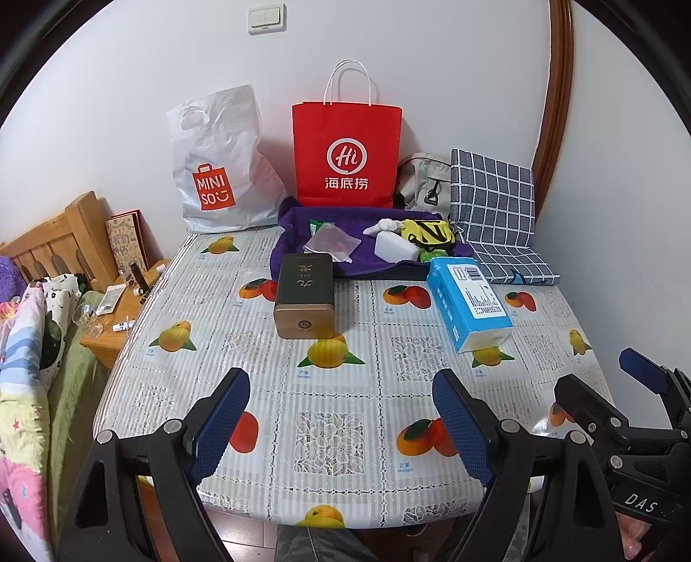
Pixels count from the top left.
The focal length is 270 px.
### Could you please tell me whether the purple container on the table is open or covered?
Open, with items inside

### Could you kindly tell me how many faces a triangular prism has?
A triangular prism has five faces.

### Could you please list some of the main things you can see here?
Shopping bags, boxes, a purple bin, checkered fabric, a table, a bed and gripper arms

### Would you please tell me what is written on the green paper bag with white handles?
The bag is red, not green; it says "Hi" and 海底捞

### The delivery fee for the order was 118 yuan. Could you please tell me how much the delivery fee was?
The delivery fee was 118 yuan.

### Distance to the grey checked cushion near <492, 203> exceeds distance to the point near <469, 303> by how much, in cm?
16.2

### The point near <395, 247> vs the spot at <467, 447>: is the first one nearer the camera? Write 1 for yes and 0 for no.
0

